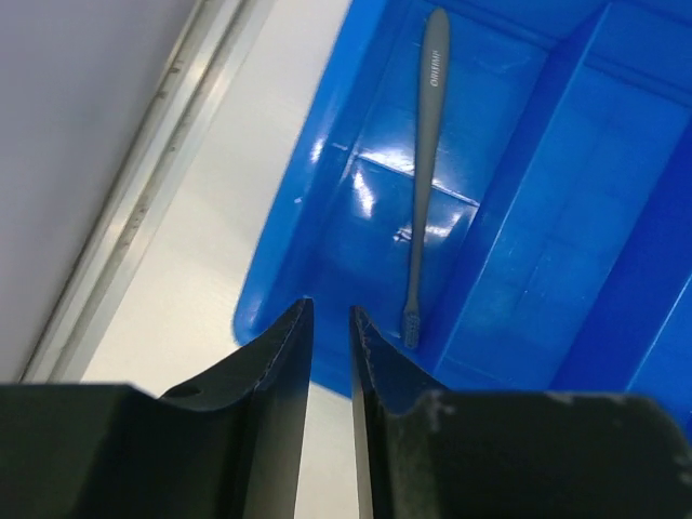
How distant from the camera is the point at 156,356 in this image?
27.4 cm

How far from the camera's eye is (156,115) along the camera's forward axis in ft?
0.869

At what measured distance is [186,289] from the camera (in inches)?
10.50

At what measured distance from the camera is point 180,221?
10.30 inches

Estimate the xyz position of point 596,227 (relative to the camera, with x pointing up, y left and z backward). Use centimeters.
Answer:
(2.0, -14.0, -23.4)

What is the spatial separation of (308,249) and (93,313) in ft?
0.516

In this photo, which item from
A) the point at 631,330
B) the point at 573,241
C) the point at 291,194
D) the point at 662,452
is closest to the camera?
the point at 662,452

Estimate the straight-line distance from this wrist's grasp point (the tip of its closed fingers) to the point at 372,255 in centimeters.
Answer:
10.3

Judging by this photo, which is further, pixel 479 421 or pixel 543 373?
pixel 543 373

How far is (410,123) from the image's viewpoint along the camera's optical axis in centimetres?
23.5

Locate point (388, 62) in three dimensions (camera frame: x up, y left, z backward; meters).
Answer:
(0.111, -0.025, -0.232)

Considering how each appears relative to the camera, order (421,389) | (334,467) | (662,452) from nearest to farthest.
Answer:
(662,452) → (421,389) → (334,467)

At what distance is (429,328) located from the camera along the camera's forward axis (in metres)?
0.245

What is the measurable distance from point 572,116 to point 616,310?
0.347 ft

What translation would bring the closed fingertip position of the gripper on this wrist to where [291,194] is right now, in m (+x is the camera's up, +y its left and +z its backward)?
(0.045, 0.015, -0.017)

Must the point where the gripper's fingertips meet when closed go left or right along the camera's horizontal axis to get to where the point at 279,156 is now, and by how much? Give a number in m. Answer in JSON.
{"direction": "left", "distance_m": 0.033}

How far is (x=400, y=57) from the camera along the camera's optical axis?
23.1 cm

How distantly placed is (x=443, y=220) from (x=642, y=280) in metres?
0.103

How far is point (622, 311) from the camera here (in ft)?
0.703

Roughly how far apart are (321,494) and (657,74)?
11.88 inches

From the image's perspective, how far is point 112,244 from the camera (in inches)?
10.75

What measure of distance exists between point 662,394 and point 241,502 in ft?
0.892

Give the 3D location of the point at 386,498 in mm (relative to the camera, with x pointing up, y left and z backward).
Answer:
(-29, -5, -53)

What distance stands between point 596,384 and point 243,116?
0.788ft

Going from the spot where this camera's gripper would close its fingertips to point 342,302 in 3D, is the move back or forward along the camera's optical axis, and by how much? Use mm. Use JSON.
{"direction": "forward", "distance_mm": 104}

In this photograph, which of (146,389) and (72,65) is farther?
(146,389)

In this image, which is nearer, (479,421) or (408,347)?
(479,421)
